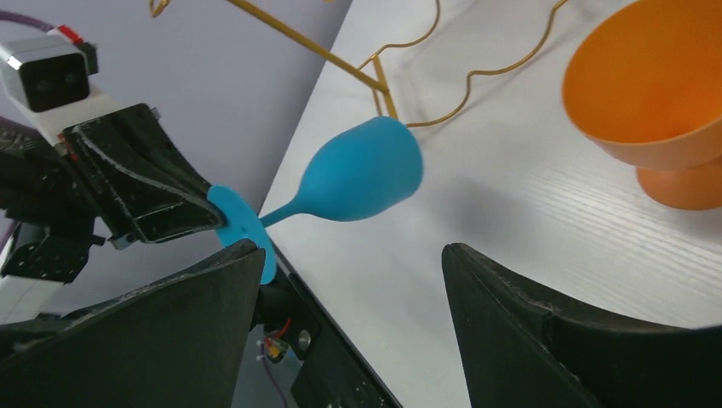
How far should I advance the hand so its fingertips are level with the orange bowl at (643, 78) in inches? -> about 4.9 inches
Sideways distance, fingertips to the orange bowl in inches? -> 7.1 inches to the right
